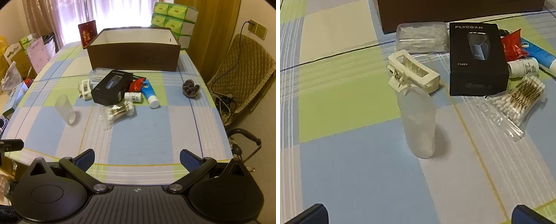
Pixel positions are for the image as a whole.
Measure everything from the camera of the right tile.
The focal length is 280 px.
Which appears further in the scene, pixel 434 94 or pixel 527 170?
pixel 434 94

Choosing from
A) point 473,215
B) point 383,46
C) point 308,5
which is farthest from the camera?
point 308,5

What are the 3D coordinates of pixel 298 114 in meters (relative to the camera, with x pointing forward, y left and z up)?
(0.396, 0.179, 0.000)

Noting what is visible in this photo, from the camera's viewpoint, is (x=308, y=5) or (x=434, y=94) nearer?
(x=434, y=94)

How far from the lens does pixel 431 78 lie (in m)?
0.362

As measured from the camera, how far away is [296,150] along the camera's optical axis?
355 millimetres

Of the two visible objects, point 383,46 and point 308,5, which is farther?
point 308,5

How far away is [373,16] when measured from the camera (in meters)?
0.536

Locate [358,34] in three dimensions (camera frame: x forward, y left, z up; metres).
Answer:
(0.503, 0.111, 0.146)

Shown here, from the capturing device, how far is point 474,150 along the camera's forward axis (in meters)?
0.342

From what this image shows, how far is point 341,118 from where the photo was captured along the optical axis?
0.386 metres

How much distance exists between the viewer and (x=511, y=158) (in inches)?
13.08

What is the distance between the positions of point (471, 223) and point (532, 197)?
0.080 m

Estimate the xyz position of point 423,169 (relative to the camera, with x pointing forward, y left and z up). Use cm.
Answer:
(32.8, -0.6, -6.8)

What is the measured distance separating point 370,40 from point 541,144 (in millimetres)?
333

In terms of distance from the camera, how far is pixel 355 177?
12.85 inches

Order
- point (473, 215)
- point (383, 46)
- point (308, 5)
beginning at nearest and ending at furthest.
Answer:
point (473, 215) < point (383, 46) < point (308, 5)

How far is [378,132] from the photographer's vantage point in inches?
14.46

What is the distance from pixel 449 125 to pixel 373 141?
100 millimetres

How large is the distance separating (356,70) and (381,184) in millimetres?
204

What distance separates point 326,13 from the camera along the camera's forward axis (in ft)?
1.851

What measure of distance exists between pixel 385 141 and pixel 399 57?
121 mm
